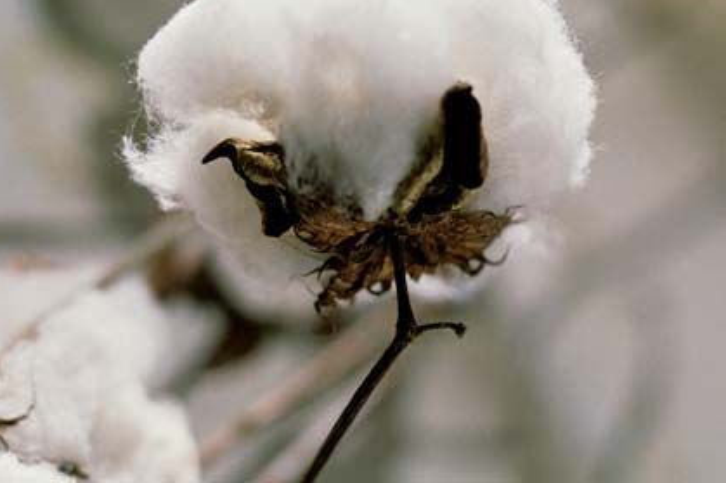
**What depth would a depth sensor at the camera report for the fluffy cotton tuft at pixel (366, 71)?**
approx. 11 inches

